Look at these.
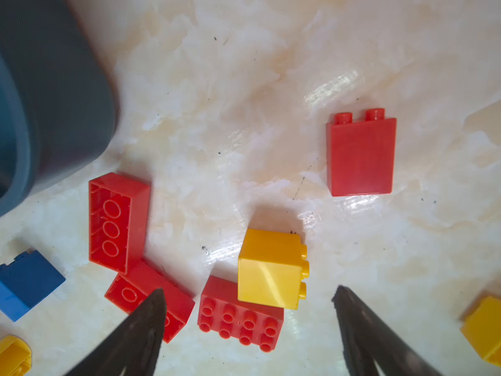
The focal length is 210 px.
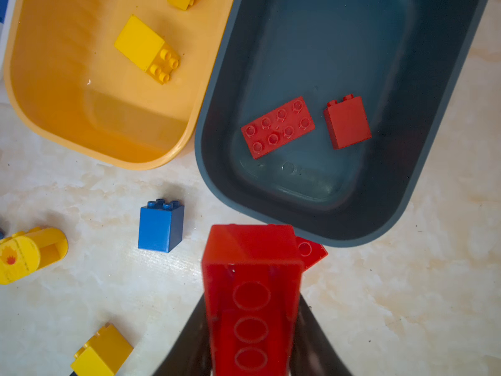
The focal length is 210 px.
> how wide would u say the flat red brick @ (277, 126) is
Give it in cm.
3.2
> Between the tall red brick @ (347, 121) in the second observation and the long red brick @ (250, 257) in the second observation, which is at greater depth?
tall red brick
